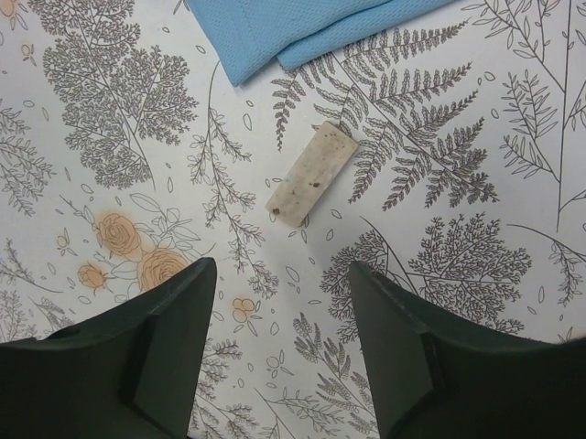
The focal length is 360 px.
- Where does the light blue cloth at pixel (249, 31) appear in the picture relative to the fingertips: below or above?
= Above.
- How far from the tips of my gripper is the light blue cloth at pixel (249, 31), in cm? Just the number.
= 11.0
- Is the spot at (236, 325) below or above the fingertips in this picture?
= Below.
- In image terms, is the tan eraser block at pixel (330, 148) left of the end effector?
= Nope.
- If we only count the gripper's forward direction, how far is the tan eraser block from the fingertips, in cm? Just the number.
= 5.6
